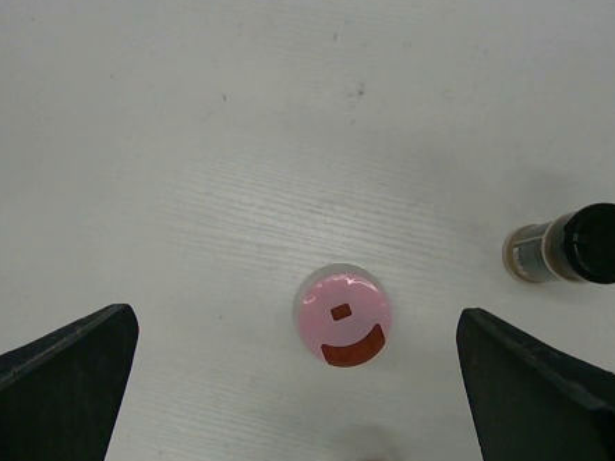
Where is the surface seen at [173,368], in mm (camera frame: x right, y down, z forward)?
(-91, 95, 370)

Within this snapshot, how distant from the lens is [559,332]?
1.185 ft

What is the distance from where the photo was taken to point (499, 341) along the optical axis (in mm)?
115

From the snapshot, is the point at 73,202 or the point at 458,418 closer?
the point at 458,418

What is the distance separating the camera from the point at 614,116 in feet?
1.228

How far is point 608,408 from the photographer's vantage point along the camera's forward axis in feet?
0.248

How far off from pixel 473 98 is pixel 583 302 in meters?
0.159

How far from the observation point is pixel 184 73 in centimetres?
39.1

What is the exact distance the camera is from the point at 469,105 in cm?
38.0

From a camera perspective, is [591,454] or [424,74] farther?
[424,74]

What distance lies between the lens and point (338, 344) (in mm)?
263

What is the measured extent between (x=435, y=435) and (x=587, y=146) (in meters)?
0.223

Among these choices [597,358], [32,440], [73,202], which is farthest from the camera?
[73,202]

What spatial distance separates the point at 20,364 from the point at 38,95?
1.142ft

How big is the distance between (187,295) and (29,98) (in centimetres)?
18.2

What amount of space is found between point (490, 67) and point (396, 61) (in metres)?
0.065

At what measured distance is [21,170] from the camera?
1.276 feet

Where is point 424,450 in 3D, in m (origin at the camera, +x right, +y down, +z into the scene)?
(0.079, 0.148, 0.357)

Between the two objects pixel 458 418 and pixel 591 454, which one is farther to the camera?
pixel 458 418

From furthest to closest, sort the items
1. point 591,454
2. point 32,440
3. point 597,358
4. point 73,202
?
point 73,202, point 597,358, point 32,440, point 591,454

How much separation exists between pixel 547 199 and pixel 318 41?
19.3 cm

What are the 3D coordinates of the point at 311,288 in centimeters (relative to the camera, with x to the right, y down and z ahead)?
(0.2, 2.9, 26.9)

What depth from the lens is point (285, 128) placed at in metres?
0.384
